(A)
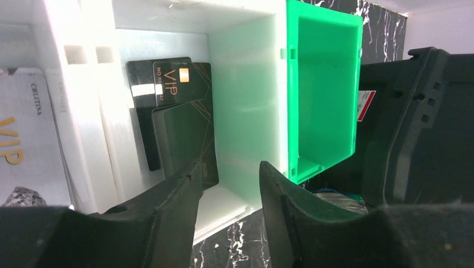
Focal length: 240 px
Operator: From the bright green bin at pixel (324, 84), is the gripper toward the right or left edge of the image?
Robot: left
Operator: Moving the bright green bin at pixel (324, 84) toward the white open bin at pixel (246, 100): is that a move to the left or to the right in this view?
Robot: left
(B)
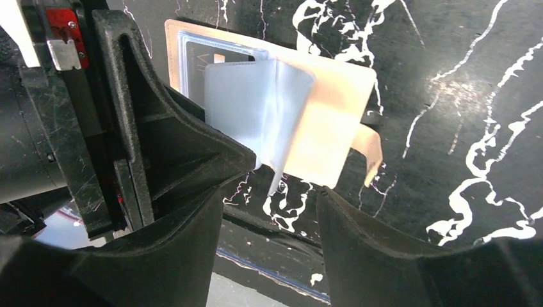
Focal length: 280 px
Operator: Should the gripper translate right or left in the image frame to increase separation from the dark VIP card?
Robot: right
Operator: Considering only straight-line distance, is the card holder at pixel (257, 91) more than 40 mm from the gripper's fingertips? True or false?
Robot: true
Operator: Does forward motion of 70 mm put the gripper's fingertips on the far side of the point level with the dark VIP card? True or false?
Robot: false
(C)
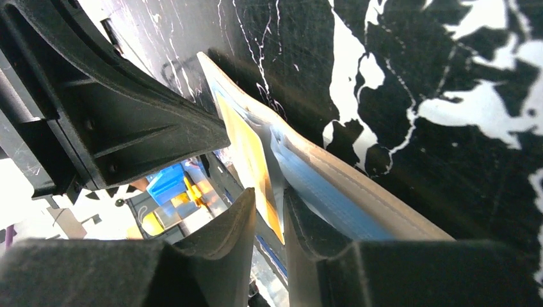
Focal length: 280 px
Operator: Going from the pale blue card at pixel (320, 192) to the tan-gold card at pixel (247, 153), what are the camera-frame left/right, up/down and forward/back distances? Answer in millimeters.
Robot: left 31 mm; up 15 mm; forward 46 mm
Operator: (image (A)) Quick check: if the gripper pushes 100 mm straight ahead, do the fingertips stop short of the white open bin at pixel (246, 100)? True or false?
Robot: false
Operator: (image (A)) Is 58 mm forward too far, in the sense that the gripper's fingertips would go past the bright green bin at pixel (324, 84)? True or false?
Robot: false
